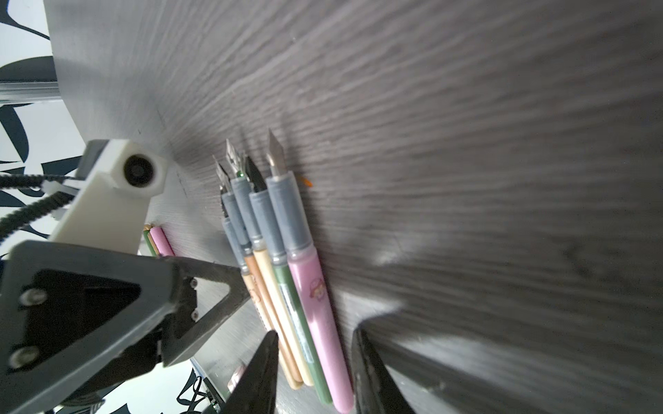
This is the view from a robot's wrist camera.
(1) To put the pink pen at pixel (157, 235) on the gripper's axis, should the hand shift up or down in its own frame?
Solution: In the gripper's own frame, pointing straight at the pink pen at pixel (157, 235) requires the gripper to move down.
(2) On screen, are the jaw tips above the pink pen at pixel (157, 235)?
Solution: No.
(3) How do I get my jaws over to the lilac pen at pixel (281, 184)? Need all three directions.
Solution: The fingertips need to go 11 mm to the left, 59 mm up and 12 mm forward.
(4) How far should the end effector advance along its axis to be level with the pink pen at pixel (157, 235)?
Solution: About 191 mm.
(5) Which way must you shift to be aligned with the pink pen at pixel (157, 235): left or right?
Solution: Looks like left.
